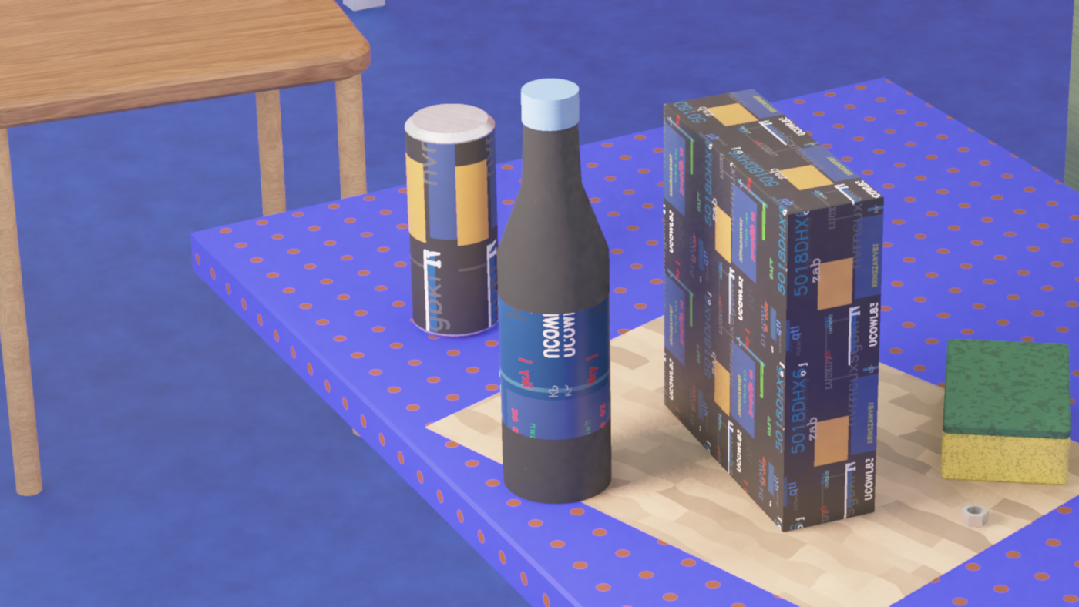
<question>Give an estimate of the distance between the bottle at (554,314) and the box at (772,306). Report lengths in meters. Answer in JSON.</question>
<answer>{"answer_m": 0.12}</answer>
<question>Distance between the nut at (974,515) and the sponge at (1006,412) please
Report lengths in meters. Answer in JSON.</question>
<answer>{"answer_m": 0.07}</answer>
<question>What's the distance from my viewpoint to the bottle at (554,314), in meters? Answer in JSON.</question>
<answer>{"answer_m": 1.71}</answer>
<question>Please tell me the depth of the box at (772,306) as seen from the camera. Report lengths in meters. Answer in JSON.</question>
<answer>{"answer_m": 1.69}</answer>
<question>From this vantage point, how far off is the sponge at (1006,412), in meters? Answer in JSON.</question>
<answer>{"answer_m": 1.78}</answer>
<question>What's the camera's distance to the nut at (974,515), in meters? Answer in JSON.</question>
<answer>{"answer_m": 1.73}</answer>
<question>the depth at the surface at (713,438), in meters? Answer in JSON.</question>
<answer>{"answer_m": 1.80}</answer>
<question>The surface at (967,471) is how far from the camera, in meters? Answer in JSON.</question>
<answer>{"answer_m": 1.77}</answer>
